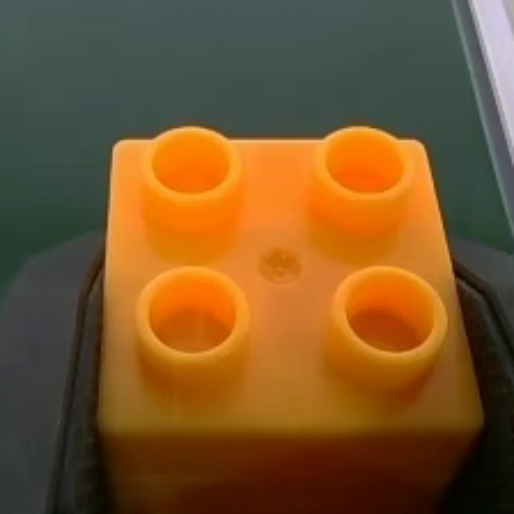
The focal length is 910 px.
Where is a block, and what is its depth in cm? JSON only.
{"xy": [281, 411], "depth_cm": 7.1}
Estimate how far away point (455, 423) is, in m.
0.070
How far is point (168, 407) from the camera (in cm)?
7.1
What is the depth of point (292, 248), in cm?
8.1
